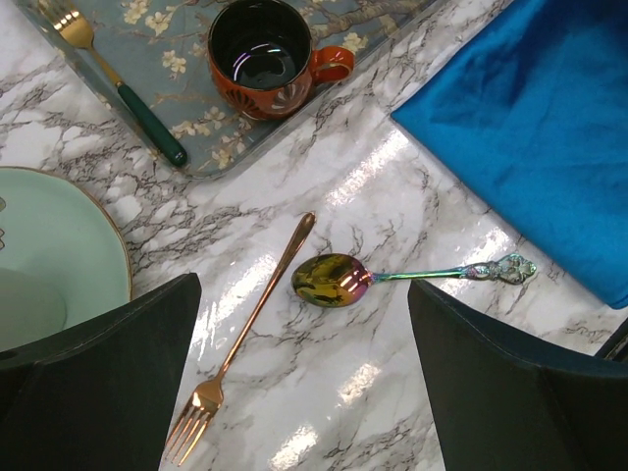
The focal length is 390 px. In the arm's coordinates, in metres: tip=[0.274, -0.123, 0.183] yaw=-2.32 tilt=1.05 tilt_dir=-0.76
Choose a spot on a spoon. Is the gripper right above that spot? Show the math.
Spoon: at (332, 280)
Going straight down, the gripper lands at: (303, 297)
Offset right in the image ≈ 0.020 m
Offset up in the image ≈ 0.012 m
Image right, in the arm's axes = (cos(yaw), sin(yaw)) = (cos(-2.32), sin(-2.32)) = (-0.681, -0.732)
Image up, in the arm's axes = (-sin(yaw), cos(yaw)) = (0.732, -0.681)
Move = offset right × image right + offset up × image up = 0.020 × (-0.681, -0.732) + 0.012 × (0.732, -0.681) = (-0.005, -0.023) m
Target = tip + move = (0.274, -0.123) + (-0.005, -0.023) = (0.269, -0.146) m
Distance to move = √((-0.005)² + (-0.023)²) = 0.024 m
Lined up (within 0.02 m)? 0.024 ≥ 0.02, so no
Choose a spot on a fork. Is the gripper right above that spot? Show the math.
Fork: at (169, 144)
Going straight down, the gripper lands at: (303, 297)
Offset right in the image ≈ -0.109 m
Offset up in the image ≈ 0.122 m
Image right, in the arm's axes = (cos(yaw), sin(yaw)) = (cos(-2.32), sin(-2.32)) = (-0.681, -0.732)
Image up, in the arm's axes = (-sin(yaw), cos(yaw)) = (0.732, -0.681)
Move = offset right × image right + offset up × image up = -0.109 × (-0.681, -0.732) + 0.122 × (0.732, -0.681) = (0.164, -0.003) m
Target = tip + move = (0.274, -0.123) + (0.164, -0.003) = (0.438, -0.126) m
Distance to move = √(0.164² + (-0.003)²) = 0.164 m
Lined up (within 0.02 m)? 0.164 ≥ 0.02, so no
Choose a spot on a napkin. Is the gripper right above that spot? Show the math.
Napkin: at (524, 113)
Going straight down, the gripper lands at: (303, 297)
Offset right in the image ≈ 0.193 m
Offset up in the image ≈ 0.161 m
Image right, in the arm's axes = (cos(yaw), sin(yaw)) = (cos(-2.32), sin(-2.32)) = (-0.681, -0.732)
Image up, in the arm's axes = (-sin(yaw), cos(yaw)) = (0.732, -0.681)
Move = offset right × image right + offset up × image up = 0.193 × (-0.681, -0.732) + 0.161 × (0.732, -0.681) = (-0.014, -0.251) m
Target = tip + move = (0.274, -0.123) + (-0.014, -0.251) = (0.260, -0.374) m
Distance to move = √((-0.014)² + (-0.251)²) = 0.251 m
Lined up (within 0.02 m)? 0.251 ≥ 0.02, so no
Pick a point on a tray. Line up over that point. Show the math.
Tray: at (153, 39)
Going straight down, the gripper lands at: (303, 297)
Offset right in the image ≈ -0.131 m
Offset up in the image ≈ 0.221 m
Image right, in the arm's axes = (cos(yaw), sin(yaw)) = (cos(-2.32), sin(-2.32)) = (-0.681, -0.732)
Image up, in the arm's axes = (-sin(yaw), cos(yaw)) = (0.732, -0.681)
Move = offset right × image right + offset up × image up = -0.131 × (-0.681, -0.732) + 0.221 × (0.732, -0.681) = (0.251, -0.055) m
Target = tip + move = (0.274, -0.123) + (0.251, -0.055) = (0.525, -0.178) m
Distance to move = √(0.251² + (-0.055)²) = 0.257 m
Lined up before the move (within 0.02 m)? 0.257 ≥ 0.02, so no
